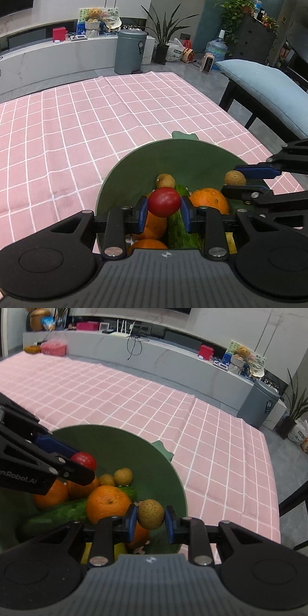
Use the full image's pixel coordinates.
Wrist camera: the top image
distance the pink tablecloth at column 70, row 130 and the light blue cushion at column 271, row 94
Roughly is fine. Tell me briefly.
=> Roughly 22 inches.
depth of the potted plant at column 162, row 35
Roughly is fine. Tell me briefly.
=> Roughly 63 inches.
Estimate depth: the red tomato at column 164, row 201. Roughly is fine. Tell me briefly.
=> It's 6 inches away.
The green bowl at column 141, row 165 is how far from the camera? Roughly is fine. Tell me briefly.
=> 8 inches or so.
